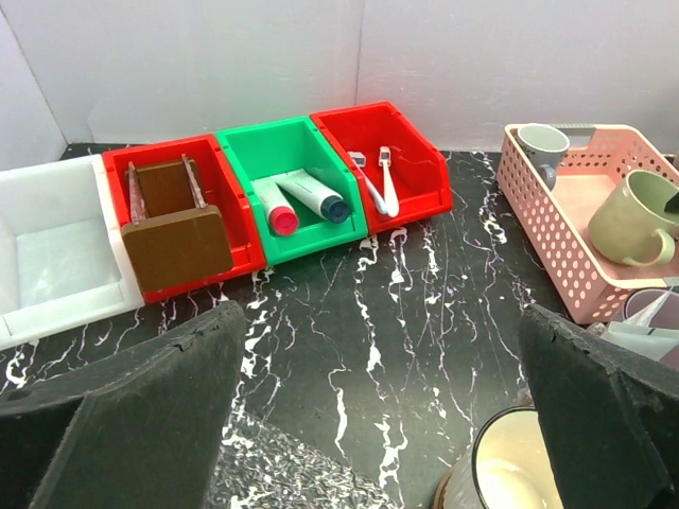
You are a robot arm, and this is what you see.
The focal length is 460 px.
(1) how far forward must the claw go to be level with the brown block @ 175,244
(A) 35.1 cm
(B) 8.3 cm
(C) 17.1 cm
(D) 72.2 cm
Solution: (C)
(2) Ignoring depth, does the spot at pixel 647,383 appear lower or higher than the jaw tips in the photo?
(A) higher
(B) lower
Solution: (B)
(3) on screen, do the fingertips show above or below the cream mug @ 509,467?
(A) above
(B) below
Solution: (A)
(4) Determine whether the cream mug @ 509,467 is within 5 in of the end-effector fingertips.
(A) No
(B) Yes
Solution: (A)
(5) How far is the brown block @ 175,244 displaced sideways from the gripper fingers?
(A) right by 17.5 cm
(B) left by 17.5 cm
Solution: (B)
